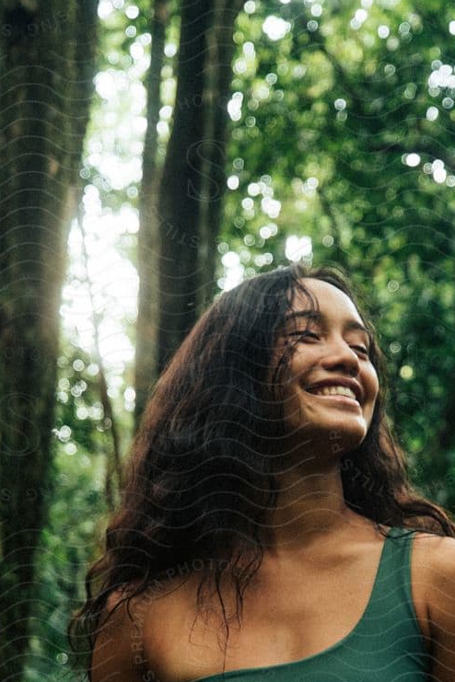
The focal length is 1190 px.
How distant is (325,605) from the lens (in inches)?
46.6

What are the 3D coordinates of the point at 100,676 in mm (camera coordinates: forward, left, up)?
(1274, 140, -365)

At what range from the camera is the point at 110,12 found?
12.7 ft

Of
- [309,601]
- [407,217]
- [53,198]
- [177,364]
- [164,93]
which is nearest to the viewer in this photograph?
[309,601]

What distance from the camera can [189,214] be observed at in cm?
285

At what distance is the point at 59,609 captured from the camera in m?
3.09

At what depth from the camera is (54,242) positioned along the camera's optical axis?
220 cm

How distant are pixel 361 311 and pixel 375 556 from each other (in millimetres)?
402

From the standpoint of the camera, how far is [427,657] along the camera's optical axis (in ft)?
3.74

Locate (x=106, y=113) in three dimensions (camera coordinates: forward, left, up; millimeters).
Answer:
(4322, 412, 770)

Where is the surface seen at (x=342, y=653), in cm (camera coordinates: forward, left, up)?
(112, -11, -30)

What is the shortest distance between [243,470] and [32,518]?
88 centimetres

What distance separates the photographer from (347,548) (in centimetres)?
124

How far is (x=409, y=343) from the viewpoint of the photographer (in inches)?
119

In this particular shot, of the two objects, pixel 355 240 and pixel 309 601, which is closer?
pixel 309 601

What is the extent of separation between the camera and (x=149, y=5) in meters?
3.79

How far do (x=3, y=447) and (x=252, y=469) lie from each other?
0.85 metres

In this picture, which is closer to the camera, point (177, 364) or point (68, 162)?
point (177, 364)

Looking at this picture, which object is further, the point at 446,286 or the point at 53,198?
the point at 446,286

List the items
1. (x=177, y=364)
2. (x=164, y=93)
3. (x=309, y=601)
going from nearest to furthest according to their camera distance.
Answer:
(x=309, y=601) → (x=177, y=364) → (x=164, y=93)

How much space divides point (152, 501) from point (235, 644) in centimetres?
28

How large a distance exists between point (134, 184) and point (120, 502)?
8.23 feet

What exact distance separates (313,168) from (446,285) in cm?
70
